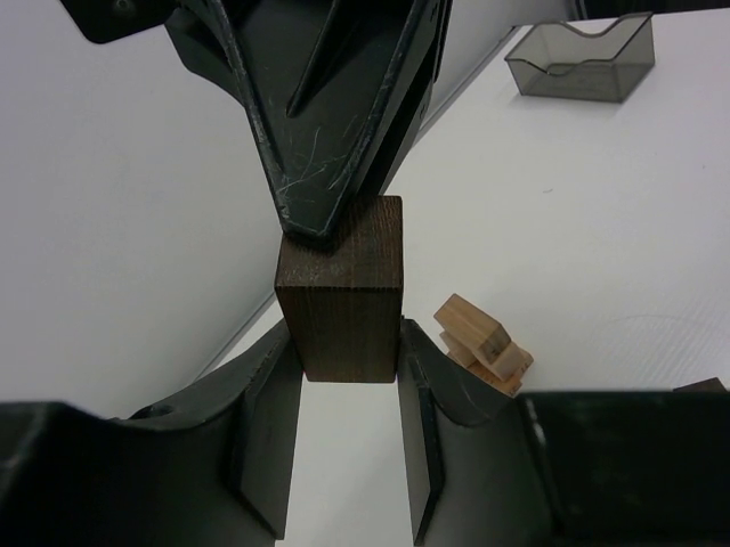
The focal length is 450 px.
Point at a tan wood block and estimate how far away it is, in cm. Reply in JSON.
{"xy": [462, 319], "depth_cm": 38.6}
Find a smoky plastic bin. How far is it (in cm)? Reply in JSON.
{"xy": [561, 71], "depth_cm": 56.6}
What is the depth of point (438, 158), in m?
0.669
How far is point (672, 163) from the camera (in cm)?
44.6
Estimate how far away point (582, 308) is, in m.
0.411
